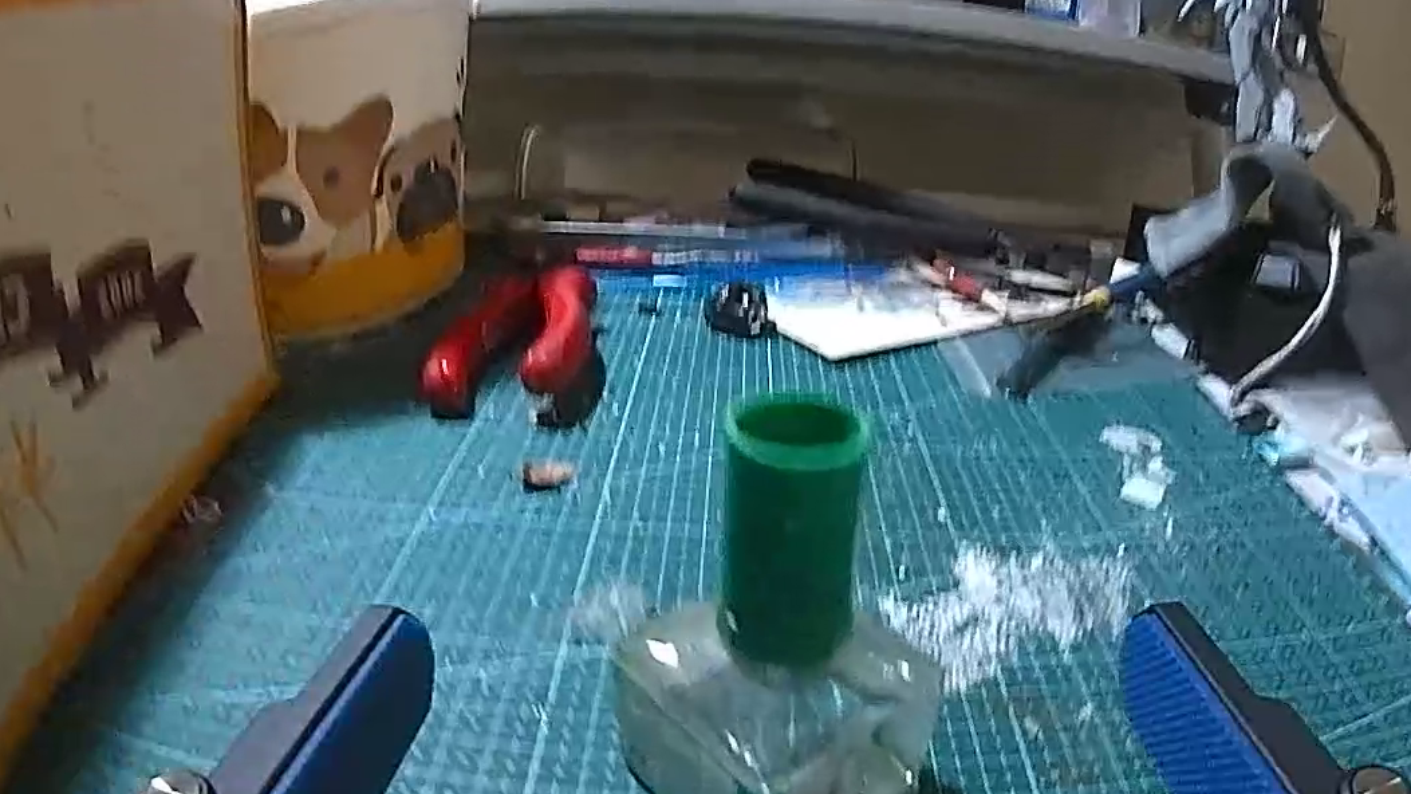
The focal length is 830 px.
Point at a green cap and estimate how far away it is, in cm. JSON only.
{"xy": [797, 451], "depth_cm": 11.0}
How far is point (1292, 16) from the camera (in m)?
0.348
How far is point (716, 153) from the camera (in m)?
0.478
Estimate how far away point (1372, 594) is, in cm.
19.7
